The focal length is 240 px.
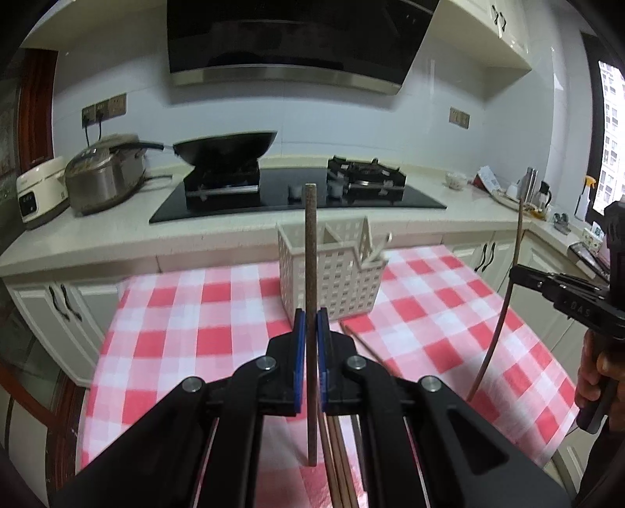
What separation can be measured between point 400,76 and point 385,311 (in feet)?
3.03

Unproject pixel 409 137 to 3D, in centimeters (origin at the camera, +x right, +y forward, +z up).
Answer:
(49.0, 102.7, 59.9)

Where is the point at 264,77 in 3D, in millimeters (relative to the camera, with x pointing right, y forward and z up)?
(-170, 687, 653)

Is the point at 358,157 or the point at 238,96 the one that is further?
the point at 358,157

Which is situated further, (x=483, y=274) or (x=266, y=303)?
(x=483, y=274)

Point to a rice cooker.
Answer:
[39, 195]

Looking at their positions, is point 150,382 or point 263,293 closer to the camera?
point 150,382

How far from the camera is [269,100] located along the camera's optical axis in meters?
0.80

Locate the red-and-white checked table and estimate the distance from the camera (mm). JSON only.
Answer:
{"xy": [187, 312], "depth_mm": 373}

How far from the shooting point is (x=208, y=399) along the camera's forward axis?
62 millimetres

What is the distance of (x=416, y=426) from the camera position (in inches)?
2.22

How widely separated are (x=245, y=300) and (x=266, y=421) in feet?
0.74

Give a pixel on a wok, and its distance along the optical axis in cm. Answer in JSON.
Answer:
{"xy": [226, 146], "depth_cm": 51.2}

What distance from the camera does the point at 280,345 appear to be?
9.1 cm

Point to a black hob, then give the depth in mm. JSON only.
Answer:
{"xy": [296, 195], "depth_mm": 550}

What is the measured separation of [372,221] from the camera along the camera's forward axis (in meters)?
0.50

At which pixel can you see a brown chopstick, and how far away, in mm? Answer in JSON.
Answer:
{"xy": [311, 250], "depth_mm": 116}

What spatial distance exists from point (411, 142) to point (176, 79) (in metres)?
1.09

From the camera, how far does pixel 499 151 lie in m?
0.99

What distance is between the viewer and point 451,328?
368mm

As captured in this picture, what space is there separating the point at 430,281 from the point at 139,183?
0.95 meters

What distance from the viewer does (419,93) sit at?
35.54 inches

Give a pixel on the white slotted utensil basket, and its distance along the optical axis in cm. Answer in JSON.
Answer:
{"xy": [330, 269], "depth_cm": 31.3}
